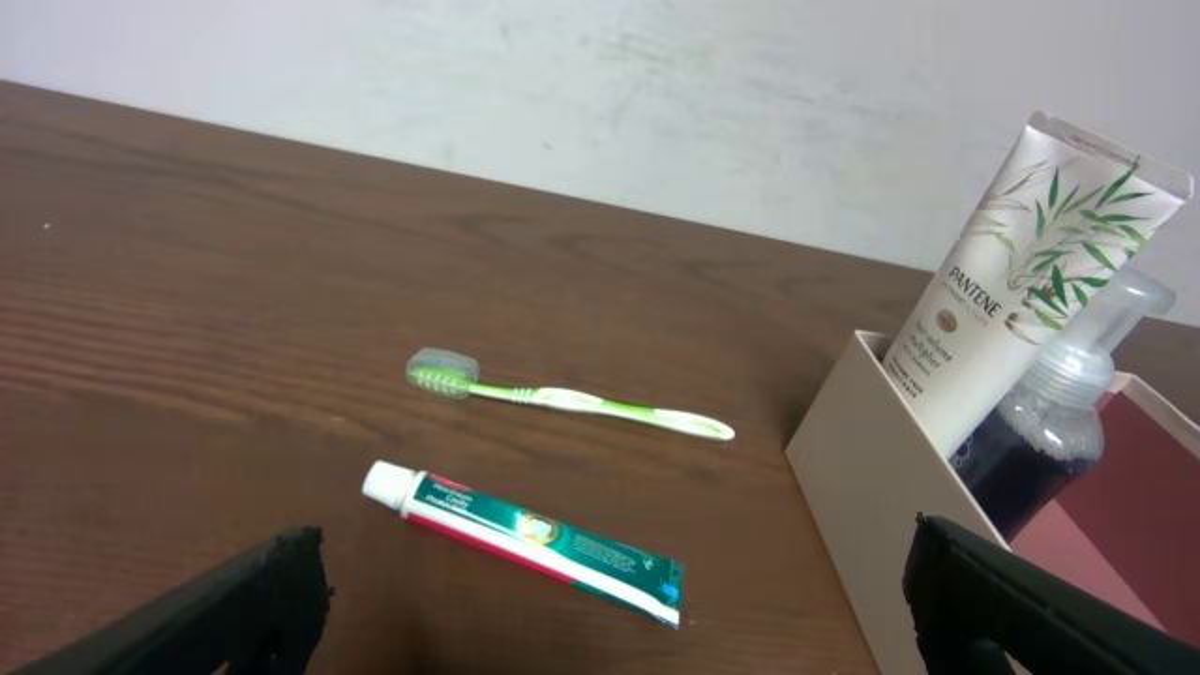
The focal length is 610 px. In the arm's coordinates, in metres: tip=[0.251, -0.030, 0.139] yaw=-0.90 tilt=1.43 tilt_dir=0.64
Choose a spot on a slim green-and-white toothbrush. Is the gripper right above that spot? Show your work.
Slim green-and-white toothbrush: pixel (443, 372)
Going straight down, the gripper lands: below the picture
Gap right in the picture ~ -0.054 m
Gap up in the picture ~ 0.204 m
Picture right, in the arm's axes = (cos(yaw), sin(yaw)) = (cos(-0.90), sin(-0.90)) = (0.622, -0.783)
Picture up, in the arm's axes = (-sin(yaw), cos(yaw)) = (0.783, 0.622)
Move = gap right * picture right + gap up * picture up = -0.054 * (0.622, -0.783) + 0.204 * (0.783, 0.622) = (0.126, 0.169) m
Target = tip + move = (0.251, -0.030) + (0.126, 0.169) = (0.377, 0.139) m
Length of the move = sqrt(0.126**2 + 0.169**2) = 0.211 m
Lined up (within 0.02 m)? 0.211 >= 0.02, so no
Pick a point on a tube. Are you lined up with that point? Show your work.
Tube: pixel (1080, 197)
Going straight down, the gripper lands: below the picture
Gap right in the picture ~ 0.167 m
Gap up in the picture ~ 0.153 m
Picture right, in the arm's axes = (cos(yaw), sin(yaw)) = (cos(-0.90), sin(-0.90)) = (0.622, -0.783)
Picture up, in the arm's axes = (-sin(yaw), cos(yaw)) = (0.783, 0.622)
Move = gap right * picture right + gap up * picture up = 0.167 * (0.622, -0.783) + 0.153 * (0.783, 0.622) = (0.224, -0.036) m
Target = tip + move = (0.251, -0.030) + (0.224, -0.036) = (0.475, -0.066) m
Length of the move = sqrt(0.224**2 + (-0.036)**2) = 0.227 m
Lined up (within 0.02 m)? 0.227 >= 0.02, so no
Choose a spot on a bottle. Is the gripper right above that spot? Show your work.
Bottle: pixel (1035, 447)
Going straight down, the gripper lands: below the picture
Gap right in the picture ~ 0.202 m
Gap up in the picture ~ 0.127 m
Picture right, in the arm's axes = (cos(yaw), sin(yaw)) = (cos(-0.90), sin(-0.90)) = (0.622, -0.783)
Picture up, in the arm's axes = (-sin(yaw), cos(yaw)) = (0.783, 0.622)
Move = gap right * picture right + gap up * picture up = 0.202 * (0.622, -0.783) + 0.127 * (0.783, 0.622) = (0.225, -0.079) m
Target = tip + move = (0.251, -0.030) + (0.225, -0.079) = (0.476, -0.109) m
Length of the move = sqrt(0.225**2 + (-0.079)**2) = 0.238 m
Lined up (within 0.02 m)? 0.238 >= 0.02, so no
